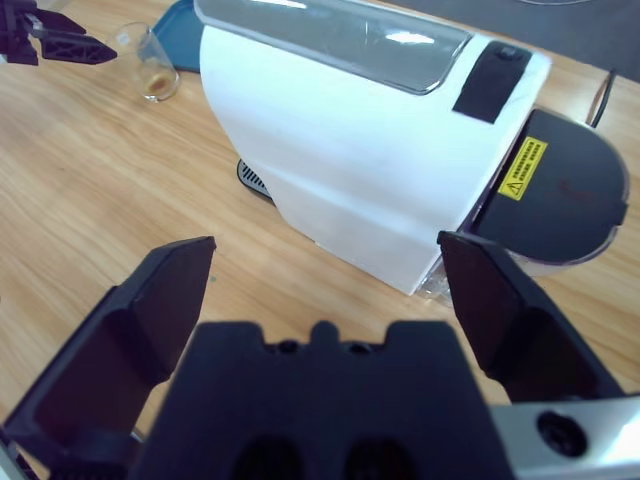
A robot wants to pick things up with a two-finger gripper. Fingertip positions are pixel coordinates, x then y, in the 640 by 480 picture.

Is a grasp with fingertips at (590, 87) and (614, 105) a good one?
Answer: Yes

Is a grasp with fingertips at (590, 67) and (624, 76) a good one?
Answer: No

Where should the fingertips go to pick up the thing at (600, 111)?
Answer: [[592, 93], [612, 100]]

